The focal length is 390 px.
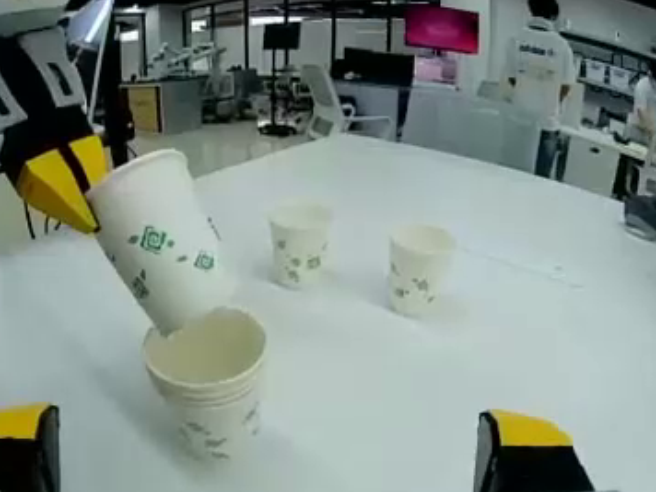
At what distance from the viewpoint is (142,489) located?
206 millimetres

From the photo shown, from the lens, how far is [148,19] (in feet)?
16.020

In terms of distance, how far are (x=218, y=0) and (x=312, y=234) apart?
6.376m

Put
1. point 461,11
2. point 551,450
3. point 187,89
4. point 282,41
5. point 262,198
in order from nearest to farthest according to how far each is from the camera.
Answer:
point 551,450
point 262,198
point 461,11
point 282,41
point 187,89

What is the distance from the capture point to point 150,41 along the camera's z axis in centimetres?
503.5

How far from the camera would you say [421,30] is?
2.650 meters

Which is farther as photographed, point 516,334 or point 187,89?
point 187,89

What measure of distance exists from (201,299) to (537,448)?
157 mm

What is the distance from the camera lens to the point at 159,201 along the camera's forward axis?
0.176 m

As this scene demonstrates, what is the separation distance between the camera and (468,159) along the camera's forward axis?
43.83 inches

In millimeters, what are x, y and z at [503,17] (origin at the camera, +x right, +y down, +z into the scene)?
(2433, -2880, 4046)

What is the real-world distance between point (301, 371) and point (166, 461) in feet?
0.469

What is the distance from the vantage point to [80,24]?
52.9cm

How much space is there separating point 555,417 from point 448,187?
637 millimetres

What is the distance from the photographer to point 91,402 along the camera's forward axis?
0.861ft

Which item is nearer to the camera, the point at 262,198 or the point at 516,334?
the point at 516,334

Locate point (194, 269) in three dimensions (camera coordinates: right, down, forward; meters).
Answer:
(-0.065, 0.012, 0.181)

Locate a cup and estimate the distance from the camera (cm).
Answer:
(157,244), 17.4 cm
